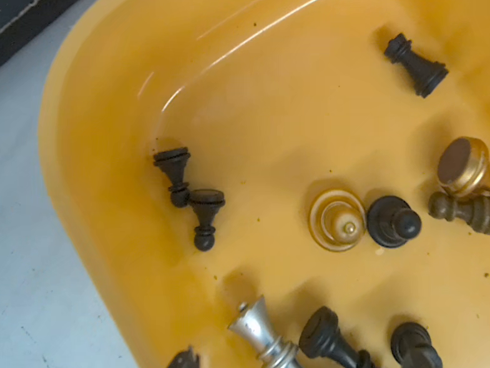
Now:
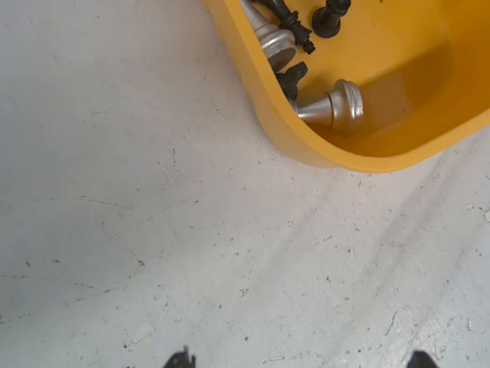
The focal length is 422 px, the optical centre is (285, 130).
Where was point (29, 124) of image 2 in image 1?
out of view
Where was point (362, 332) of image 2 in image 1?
out of view
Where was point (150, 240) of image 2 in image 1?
out of view
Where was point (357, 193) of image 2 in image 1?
out of view
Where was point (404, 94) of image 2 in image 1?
out of view
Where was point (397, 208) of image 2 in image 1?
out of view
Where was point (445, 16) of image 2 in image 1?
out of view
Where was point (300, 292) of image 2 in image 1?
out of view
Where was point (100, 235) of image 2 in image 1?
out of view
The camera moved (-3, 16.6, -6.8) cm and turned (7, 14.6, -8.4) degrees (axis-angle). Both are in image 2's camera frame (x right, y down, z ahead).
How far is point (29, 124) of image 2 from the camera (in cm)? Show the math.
Match in image 1: out of view, so can't triangulate
Depth ≈ 18.9 cm
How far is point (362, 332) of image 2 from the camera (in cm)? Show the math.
Match in image 1: out of view, so can't triangulate
Depth ≈ 21.8 cm
